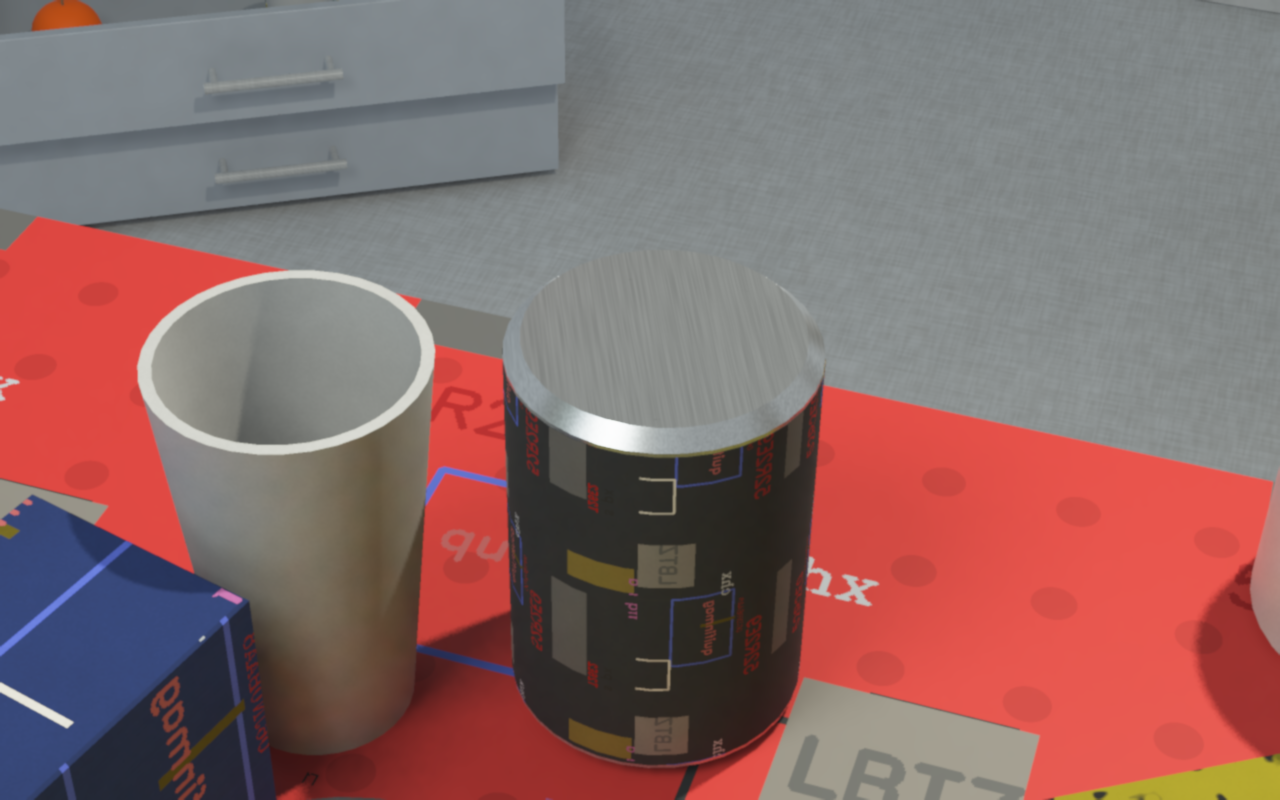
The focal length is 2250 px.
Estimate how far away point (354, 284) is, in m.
0.53
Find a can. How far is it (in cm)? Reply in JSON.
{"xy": [660, 503], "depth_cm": 49.7}
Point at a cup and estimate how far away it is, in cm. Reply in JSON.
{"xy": [304, 503], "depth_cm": 49.5}
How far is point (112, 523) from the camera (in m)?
0.62
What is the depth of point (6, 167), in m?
2.22
